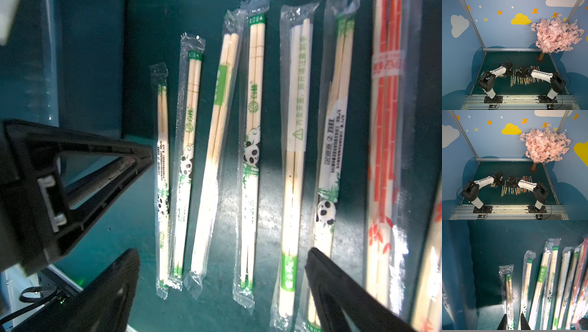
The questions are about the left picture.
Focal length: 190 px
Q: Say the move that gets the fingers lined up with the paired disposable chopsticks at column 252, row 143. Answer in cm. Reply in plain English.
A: I'd say 2.5 cm right and 3.5 cm up.
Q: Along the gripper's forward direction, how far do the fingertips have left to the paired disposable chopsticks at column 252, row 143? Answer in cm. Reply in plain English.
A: Close to 7.0 cm.
